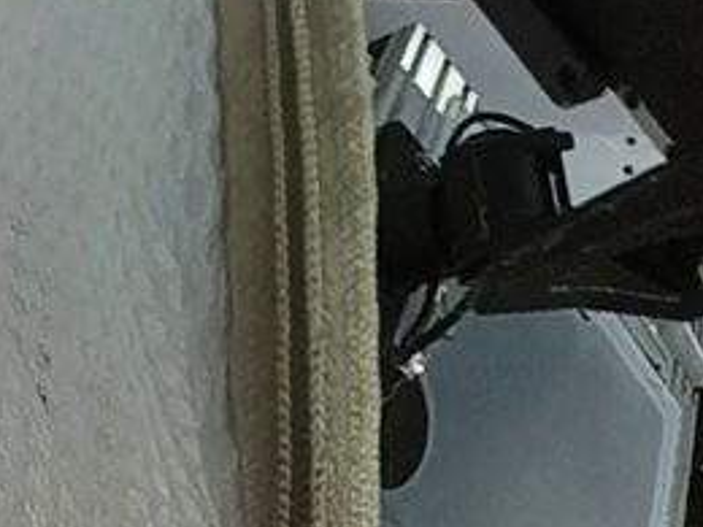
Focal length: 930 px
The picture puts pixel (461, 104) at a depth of 0.740 m.
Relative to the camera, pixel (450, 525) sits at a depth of 0.629 m.
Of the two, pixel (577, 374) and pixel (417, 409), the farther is pixel (577, 374).
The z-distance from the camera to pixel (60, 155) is 0.099 m.
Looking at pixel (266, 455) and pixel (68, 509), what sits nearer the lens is pixel (266, 455).
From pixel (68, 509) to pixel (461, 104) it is 0.667 m.
